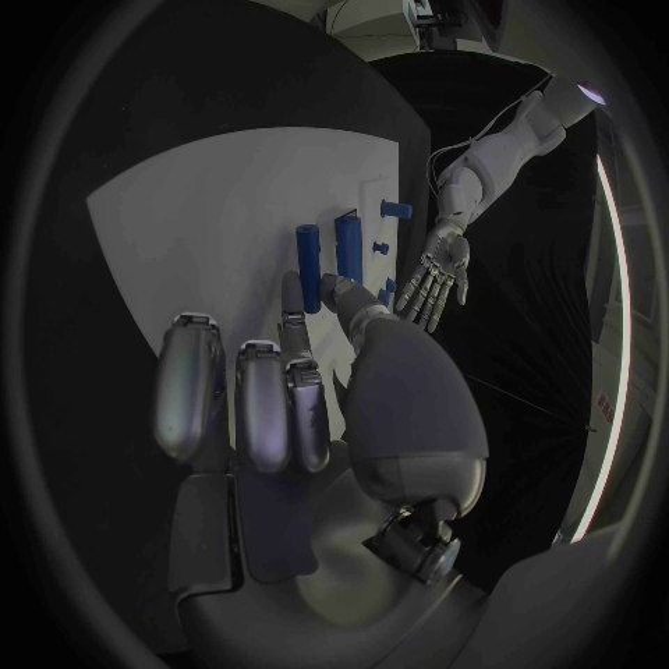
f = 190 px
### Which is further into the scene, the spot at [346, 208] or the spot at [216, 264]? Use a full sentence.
When the spot at [346, 208] and the spot at [216, 264] are compared by camera distance, the farther is the spot at [346, 208].

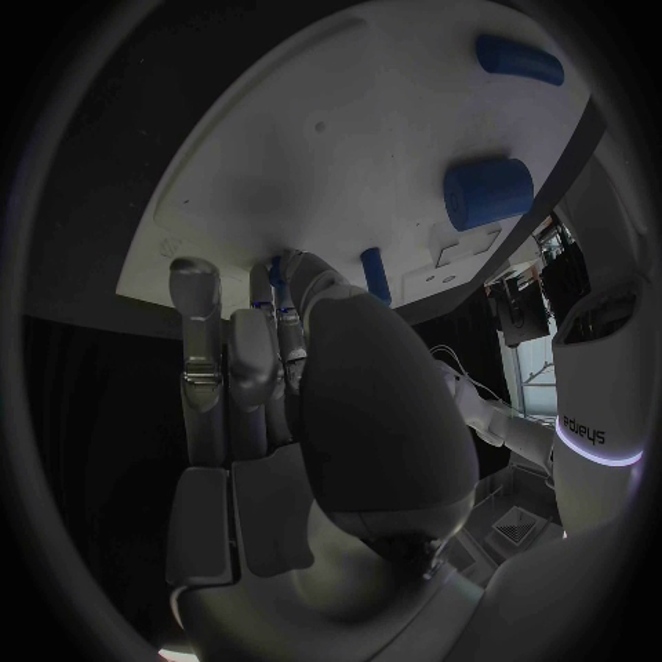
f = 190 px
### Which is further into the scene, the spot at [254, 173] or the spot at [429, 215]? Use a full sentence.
When the spot at [254, 173] and the spot at [429, 215] are compared by camera distance, the farther is the spot at [429, 215].

